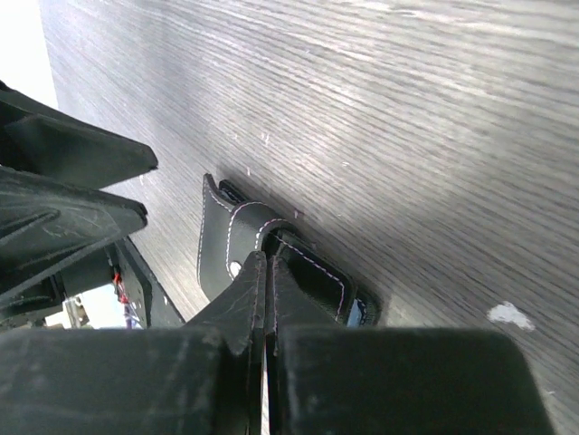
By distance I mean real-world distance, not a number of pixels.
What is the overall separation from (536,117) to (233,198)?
12.9 centimetres

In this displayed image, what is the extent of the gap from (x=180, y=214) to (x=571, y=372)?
222 mm

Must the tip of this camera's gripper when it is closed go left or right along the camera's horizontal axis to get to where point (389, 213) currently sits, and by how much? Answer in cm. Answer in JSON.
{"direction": "right", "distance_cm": 3.9}

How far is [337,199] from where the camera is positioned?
13.6 cm

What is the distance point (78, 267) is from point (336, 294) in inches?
14.02

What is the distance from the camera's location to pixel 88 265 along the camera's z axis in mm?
403

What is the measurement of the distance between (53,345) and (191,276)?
25.2 centimetres

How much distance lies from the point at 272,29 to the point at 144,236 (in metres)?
0.26

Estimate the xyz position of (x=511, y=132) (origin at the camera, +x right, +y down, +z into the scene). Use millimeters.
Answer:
(48, -19, 87)

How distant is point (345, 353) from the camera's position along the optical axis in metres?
0.03

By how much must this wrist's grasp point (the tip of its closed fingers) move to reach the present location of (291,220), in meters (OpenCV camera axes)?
(0.009, -0.016, 0.012)

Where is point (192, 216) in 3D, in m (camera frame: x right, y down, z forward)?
(-0.062, -0.001, 0.245)

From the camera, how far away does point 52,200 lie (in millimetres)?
156

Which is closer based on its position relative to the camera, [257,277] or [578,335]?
[578,335]

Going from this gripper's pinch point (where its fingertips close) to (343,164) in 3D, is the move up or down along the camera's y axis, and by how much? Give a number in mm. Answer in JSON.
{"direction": "up", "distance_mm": 35}

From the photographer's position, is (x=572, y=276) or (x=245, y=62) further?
(x=245, y=62)

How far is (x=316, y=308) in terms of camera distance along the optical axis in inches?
3.63

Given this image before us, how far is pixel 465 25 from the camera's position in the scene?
88 millimetres

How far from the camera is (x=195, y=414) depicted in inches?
1.27

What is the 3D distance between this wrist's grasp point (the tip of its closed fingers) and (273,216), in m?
0.02

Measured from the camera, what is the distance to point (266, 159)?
16.4 centimetres

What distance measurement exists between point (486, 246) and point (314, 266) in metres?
0.06

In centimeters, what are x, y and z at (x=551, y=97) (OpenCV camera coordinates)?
(5.2, -2.4, 7.9)

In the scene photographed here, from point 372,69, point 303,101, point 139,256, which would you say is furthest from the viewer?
point 139,256

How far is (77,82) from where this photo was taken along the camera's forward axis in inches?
15.71

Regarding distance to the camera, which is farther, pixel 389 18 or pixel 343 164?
pixel 343 164

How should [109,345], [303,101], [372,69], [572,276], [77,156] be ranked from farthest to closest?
1. [77,156]
2. [303,101]
3. [372,69]
4. [572,276]
5. [109,345]
